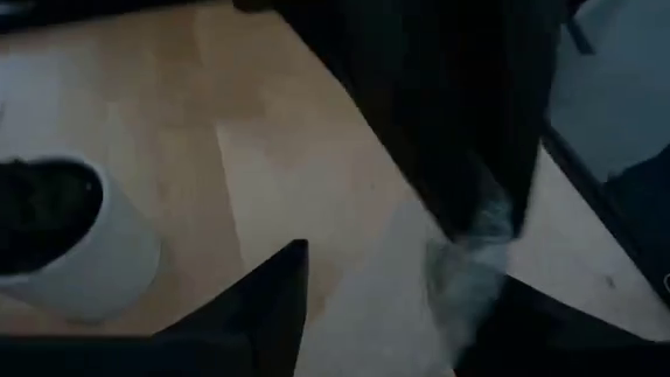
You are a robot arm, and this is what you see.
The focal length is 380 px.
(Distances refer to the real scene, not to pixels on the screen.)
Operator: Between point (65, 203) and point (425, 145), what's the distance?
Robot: Roughly 18.0 cm.
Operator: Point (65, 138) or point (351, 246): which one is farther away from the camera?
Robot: Point (65, 138).
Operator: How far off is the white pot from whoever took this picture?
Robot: Roughly 17.2 cm.
